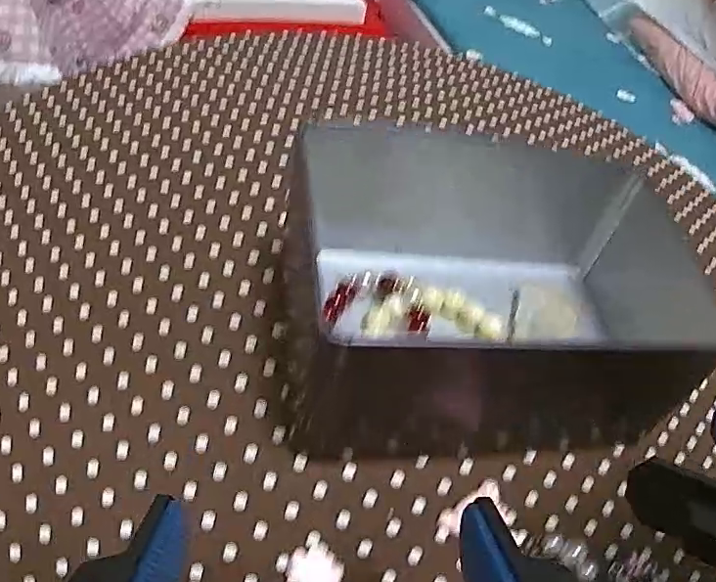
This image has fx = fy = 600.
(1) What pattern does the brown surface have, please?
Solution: Small, pale, evenly spaced dashes
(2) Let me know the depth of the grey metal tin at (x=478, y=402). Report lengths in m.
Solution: 0.174 m.
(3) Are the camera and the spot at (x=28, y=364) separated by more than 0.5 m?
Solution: No.
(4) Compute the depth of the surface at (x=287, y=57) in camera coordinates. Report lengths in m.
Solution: 0.369 m.
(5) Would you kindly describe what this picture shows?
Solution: A gripper is held over a surface with an open box containing a few beaded items, with some small objects lying nearby and part of a person's arm at the upper right.
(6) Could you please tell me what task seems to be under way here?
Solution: The gripper seems to be moving small items such as beaded jewellery into or out of an open container.
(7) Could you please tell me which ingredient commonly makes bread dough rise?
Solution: Yeast
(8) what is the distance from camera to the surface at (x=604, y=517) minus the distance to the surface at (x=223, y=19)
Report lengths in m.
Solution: -0.967 m.
